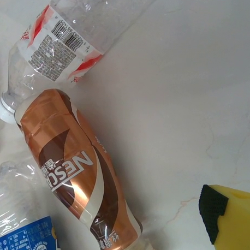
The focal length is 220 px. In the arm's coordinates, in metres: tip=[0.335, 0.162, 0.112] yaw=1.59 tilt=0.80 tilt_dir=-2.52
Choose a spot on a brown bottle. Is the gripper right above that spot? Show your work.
Brown bottle: at (70, 167)
Where the gripper would land: (155, 176)
Offset right in the picture: about -0.047 m
Offset up in the picture: about 0.008 m
Picture right, in the arm's axes = (cos(yaw), sin(yaw)) = (cos(1.59), sin(1.59)) = (-0.019, 1.000)
Picture up, in the arm's axes = (-sin(yaw), cos(yaw)) = (-1.000, -0.019)
Move = offset right * picture right + offset up * picture up = -0.047 * (-0.019, 1.000) + 0.008 * (-1.000, -0.019) = (-0.007, -0.047) m
Goal = tip + move = (0.335, 0.162) + (-0.007, -0.047) = (0.328, 0.115) m
Length of the move = sqrt((-0.007)^2 + (-0.047)^2) = 0.048 m
Lined up (within 0.02 m)? 0.048 >= 0.02, so no
